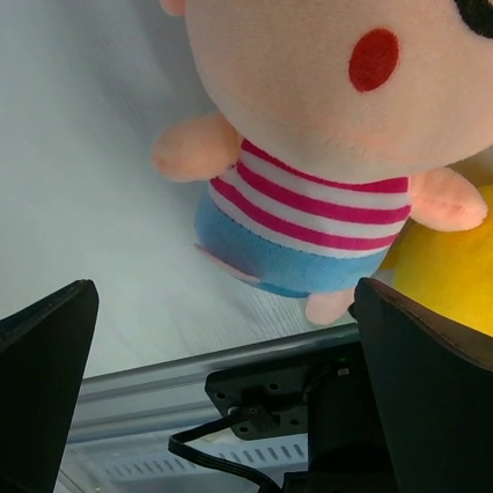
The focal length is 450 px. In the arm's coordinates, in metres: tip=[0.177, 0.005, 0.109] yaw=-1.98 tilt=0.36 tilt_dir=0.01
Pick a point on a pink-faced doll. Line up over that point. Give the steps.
Pink-faced doll: pixel (358, 73)
Where the gripper would land: (237, 240)
Gap right in the image ≈ 0.033 m
Gap up in the image ≈ 0.069 m
Image right, in the arm's axes = (cos(yaw), sin(yaw)) = (cos(-1.98), sin(-1.98)) = (-0.398, -0.917)
Image up, in the arm's axes = (-sin(yaw), cos(yaw)) = (0.917, -0.398)
Move = gap right × image right + gap up × image up = 0.033 × (-0.398, -0.917) + 0.069 × (0.917, -0.398) = (0.050, -0.058) m
Target = tip + move = (0.177, 0.005) + (0.050, -0.058) = (0.227, -0.053) m
Distance to move = √(0.050² + (-0.058)²) = 0.077 m
Lined up already (within 0.02 m)? 0.077 ≥ 0.02, so no
